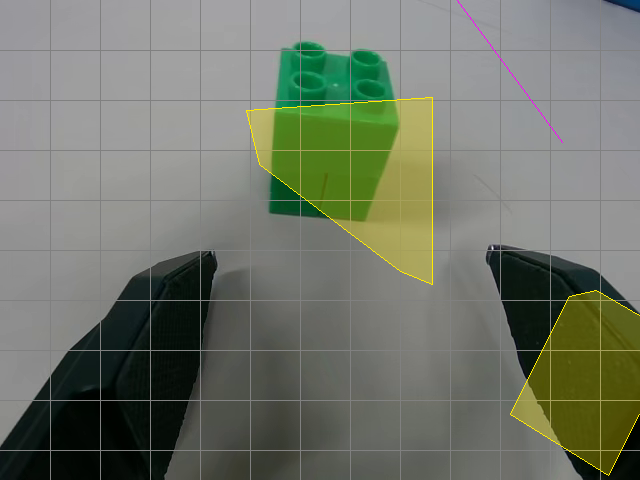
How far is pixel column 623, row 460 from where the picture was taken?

About 2.4 in from the camera.

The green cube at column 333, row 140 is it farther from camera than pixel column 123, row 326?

yes

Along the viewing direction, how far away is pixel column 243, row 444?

That's 3.3 in.

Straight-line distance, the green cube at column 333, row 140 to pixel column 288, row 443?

I'd say 2.8 in.

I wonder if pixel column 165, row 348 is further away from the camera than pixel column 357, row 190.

no

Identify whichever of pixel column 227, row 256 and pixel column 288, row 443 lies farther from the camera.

That's pixel column 227, row 256.

